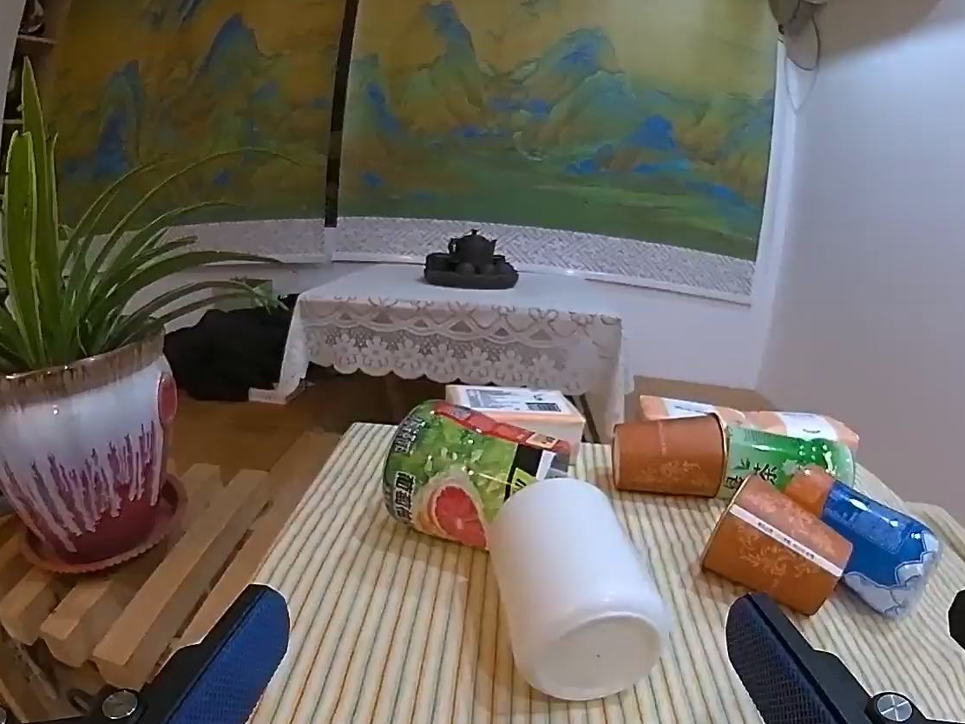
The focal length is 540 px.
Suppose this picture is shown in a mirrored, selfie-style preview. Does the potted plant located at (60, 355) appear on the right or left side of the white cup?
Right

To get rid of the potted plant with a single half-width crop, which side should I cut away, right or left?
Left

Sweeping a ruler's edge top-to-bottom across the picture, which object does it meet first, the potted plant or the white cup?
The potted plant

